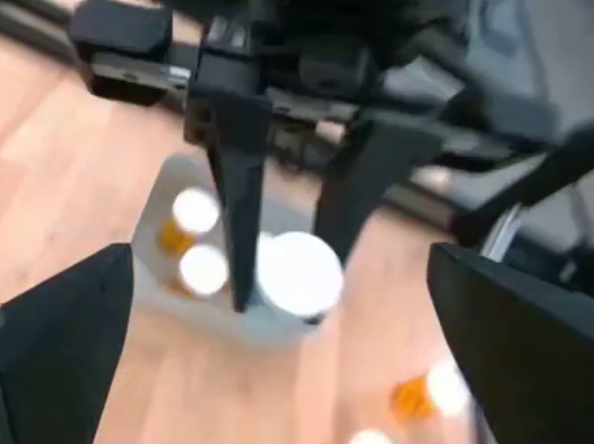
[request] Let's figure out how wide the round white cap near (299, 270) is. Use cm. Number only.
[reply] 2.7
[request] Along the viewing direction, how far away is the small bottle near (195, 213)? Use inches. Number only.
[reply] 19.2
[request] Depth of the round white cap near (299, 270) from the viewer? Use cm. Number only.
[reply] 15.6
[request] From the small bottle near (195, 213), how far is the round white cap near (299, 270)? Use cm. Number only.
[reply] 33.7
